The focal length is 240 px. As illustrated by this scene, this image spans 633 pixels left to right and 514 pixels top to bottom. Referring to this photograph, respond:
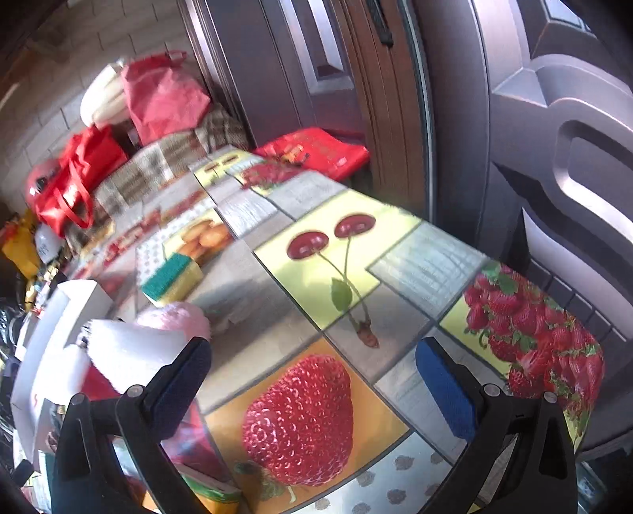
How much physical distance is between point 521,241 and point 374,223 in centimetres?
33.4

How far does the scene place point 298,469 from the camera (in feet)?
0.321

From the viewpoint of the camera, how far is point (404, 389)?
114mm

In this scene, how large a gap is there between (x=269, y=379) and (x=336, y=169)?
514 millimetres

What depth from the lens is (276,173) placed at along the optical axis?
34.6cm

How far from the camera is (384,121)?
0.970ft

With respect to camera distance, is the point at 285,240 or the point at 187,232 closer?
the point at 285,240

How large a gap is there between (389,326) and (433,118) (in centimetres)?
27.8

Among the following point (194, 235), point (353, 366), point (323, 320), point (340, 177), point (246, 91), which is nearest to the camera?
point (353, 366)

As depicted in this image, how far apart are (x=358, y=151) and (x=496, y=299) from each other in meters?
0.530

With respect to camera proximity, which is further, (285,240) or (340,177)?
(340,177)

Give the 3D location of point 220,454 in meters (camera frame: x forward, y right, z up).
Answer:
(0.109, -0.057, -0.115)

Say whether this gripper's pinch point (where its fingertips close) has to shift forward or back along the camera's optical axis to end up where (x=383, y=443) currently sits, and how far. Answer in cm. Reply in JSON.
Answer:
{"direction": "back", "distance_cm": 3.2}

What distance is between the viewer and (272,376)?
0.141 m

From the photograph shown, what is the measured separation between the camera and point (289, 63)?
565 millimetres

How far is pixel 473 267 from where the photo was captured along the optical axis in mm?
146

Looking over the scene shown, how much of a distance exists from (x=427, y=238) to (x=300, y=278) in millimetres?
106

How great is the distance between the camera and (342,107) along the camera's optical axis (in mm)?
530

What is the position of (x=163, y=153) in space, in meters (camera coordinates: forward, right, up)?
(0.579, -0.453, 0.348)

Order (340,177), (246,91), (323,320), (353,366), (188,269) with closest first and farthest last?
(353,366) → (323,320) → (188,269) → (340,177) → (246,91)

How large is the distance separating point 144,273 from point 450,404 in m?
0.357

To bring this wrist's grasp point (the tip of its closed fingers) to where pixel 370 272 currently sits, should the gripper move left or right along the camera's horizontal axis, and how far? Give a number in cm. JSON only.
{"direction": "right", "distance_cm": 4.1}

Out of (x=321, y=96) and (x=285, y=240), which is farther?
(x=321, y=96)

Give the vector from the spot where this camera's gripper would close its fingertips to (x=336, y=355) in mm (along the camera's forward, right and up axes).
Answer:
(12, 13, -16)

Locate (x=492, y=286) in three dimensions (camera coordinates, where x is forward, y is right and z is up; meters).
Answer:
(0.132, 0.120, -0.012)

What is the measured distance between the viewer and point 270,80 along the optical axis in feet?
1.981

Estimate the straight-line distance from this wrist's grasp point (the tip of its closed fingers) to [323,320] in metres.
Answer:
0.032
